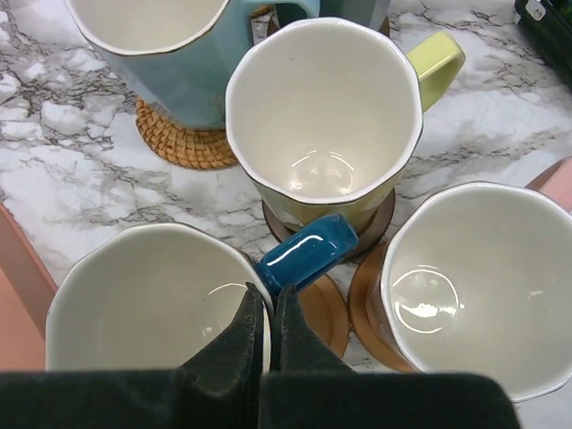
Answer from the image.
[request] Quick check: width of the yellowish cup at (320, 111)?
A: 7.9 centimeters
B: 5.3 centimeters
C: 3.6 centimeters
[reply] A
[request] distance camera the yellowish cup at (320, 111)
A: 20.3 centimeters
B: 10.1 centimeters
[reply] A
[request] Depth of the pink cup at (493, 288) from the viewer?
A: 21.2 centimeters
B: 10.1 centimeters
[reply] A
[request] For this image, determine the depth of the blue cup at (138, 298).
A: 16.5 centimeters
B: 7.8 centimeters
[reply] A
